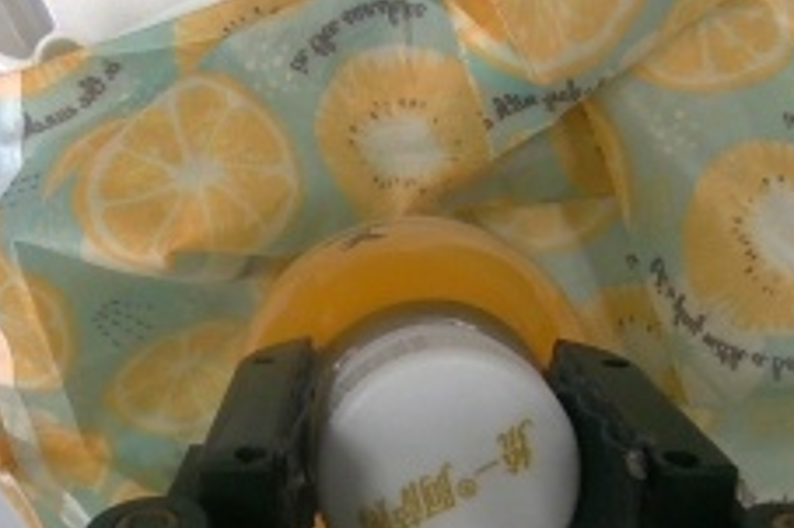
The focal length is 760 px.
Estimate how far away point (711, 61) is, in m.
0.187
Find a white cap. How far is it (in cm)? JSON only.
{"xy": [445, 452], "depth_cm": 8.6}
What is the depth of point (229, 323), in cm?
22.5
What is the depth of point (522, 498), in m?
0.087
